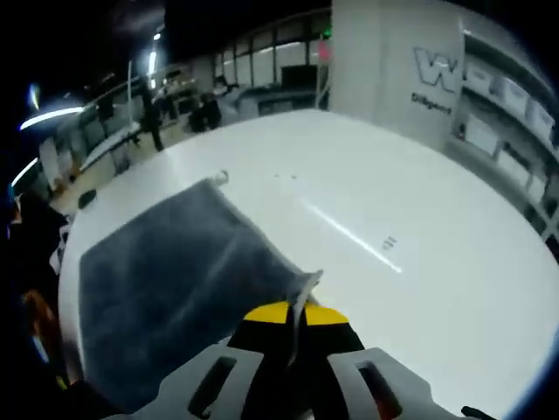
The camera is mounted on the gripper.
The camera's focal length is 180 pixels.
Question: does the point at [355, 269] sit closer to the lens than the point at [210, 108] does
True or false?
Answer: true

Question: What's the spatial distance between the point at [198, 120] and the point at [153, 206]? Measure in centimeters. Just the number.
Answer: 331.1

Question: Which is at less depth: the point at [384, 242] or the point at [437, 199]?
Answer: point at [384, 242]

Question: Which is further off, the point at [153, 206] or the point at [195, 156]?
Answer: point at [195, 156]

